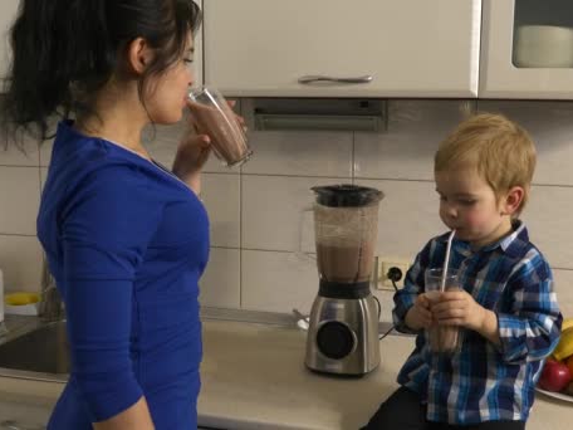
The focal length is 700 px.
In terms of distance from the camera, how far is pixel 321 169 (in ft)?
5.75

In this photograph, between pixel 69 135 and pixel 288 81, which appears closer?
pixel 69 135

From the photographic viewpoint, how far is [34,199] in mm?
2006

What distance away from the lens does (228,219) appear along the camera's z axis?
72.3 inches

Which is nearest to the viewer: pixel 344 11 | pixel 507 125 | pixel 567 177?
pixel 507 125

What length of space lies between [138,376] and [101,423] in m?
0.09

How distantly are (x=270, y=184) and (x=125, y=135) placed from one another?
909 mm

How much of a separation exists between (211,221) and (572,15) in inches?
39.6

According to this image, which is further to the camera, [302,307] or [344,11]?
[302,307]

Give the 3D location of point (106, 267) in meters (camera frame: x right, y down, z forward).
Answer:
(-0.20, 0.06, 0.79)

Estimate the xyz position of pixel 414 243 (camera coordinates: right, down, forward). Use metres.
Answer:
(0.32, 0.07, 1.71)

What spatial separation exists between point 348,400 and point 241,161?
0.51m

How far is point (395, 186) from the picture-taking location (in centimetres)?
171

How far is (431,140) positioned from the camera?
65.7 inches

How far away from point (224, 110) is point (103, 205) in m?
0.45

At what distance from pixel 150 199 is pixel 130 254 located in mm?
72

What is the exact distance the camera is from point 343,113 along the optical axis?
1.67 m

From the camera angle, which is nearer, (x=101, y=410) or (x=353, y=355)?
(x=101, y=410)

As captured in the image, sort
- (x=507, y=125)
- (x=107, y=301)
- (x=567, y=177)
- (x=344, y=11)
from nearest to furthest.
(x=107, y=301) → (x=507, y=125) → (x=344, y=11) → (x=567, y=177)

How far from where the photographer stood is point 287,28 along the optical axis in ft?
4.49

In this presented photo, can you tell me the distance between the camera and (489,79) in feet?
4.20

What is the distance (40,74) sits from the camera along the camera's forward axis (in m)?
0.83

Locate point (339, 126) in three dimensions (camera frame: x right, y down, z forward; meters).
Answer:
(0.13, -0.21, 1.67)
